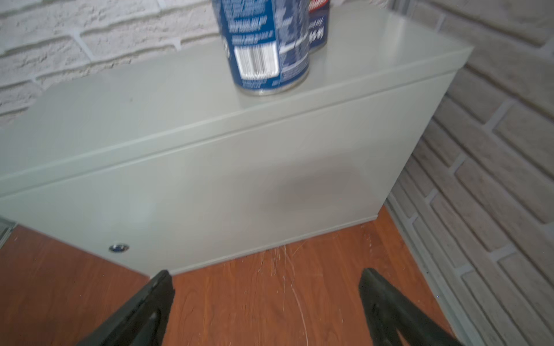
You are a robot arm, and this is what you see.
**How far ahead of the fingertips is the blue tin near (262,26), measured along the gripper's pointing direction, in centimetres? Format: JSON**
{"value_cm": 12}

